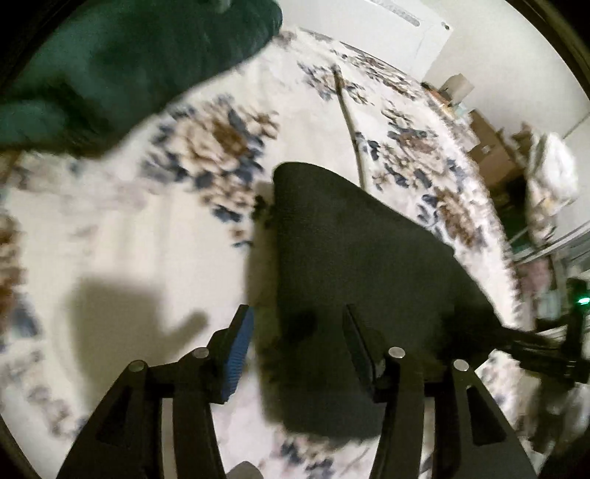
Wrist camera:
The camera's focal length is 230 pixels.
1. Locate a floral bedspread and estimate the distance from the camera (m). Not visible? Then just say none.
(x=111, y=236), 0.154 metres
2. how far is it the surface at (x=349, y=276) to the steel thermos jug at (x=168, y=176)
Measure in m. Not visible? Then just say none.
none
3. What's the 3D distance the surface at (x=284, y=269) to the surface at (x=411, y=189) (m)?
The real-world distance between the surface at (x=284, y=269) and the surface at (x=411, y=189) is approximately 0.270 metres.
